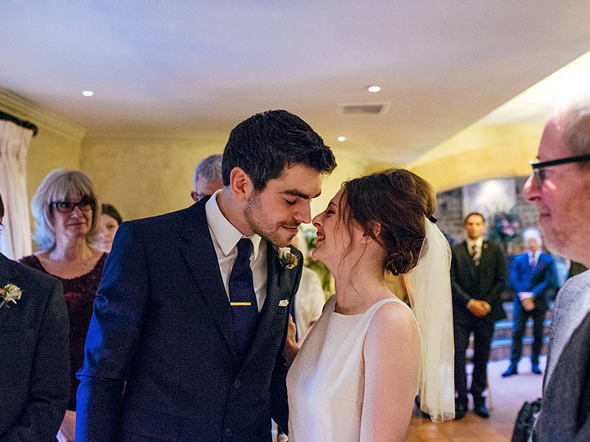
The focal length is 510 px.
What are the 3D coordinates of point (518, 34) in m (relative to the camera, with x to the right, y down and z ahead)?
(1.78, -1.49, 4.01)

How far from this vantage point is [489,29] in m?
3.87

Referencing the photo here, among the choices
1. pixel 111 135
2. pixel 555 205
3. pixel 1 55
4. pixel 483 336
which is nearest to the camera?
pixel 555 205

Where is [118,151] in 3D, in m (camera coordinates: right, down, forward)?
(-2.61, -1.03, 7.54)

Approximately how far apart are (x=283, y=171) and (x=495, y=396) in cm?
552

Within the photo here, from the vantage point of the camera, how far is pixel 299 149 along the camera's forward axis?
5.46 feet

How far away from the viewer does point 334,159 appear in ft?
5.89

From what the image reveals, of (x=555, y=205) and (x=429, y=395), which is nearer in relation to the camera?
(x=555, y=205)

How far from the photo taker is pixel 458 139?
10.5 m

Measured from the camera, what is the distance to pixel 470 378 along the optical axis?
5.65 meters

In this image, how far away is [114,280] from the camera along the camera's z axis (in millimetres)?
1547

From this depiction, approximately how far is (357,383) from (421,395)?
523mm

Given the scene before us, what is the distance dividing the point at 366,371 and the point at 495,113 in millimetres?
8590

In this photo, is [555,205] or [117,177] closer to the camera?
[555,205]

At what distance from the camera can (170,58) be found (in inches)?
174

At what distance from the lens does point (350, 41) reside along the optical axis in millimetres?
4048

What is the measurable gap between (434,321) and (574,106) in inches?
44.6

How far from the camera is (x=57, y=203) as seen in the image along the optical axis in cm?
290

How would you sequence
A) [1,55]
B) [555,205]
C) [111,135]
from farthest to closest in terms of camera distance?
[111,135], [1,55], [555,205]

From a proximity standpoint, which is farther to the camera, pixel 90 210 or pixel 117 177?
pixel 117 177

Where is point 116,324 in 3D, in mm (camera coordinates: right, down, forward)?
(-528, 308, 1508)

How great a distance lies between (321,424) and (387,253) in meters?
0.63

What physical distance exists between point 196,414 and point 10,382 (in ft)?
2.26
